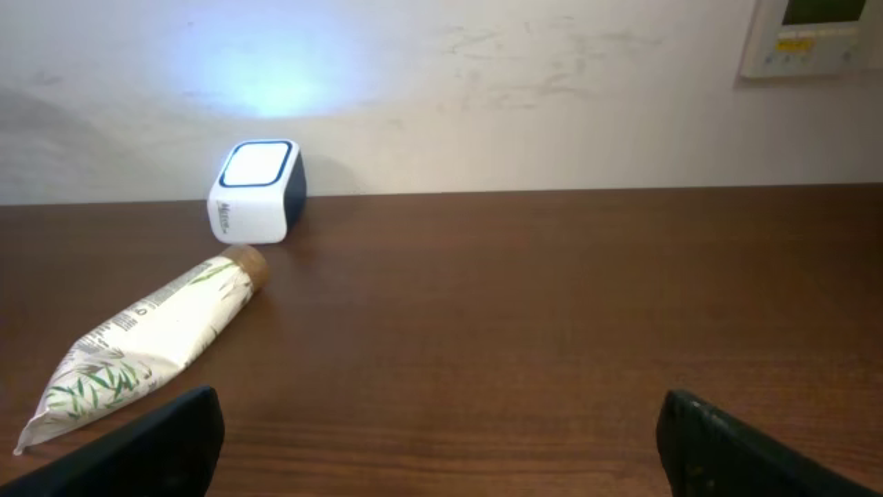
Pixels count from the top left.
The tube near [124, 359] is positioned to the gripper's left.
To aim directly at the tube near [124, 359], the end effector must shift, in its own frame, down.
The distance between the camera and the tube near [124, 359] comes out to 31.0 cm.
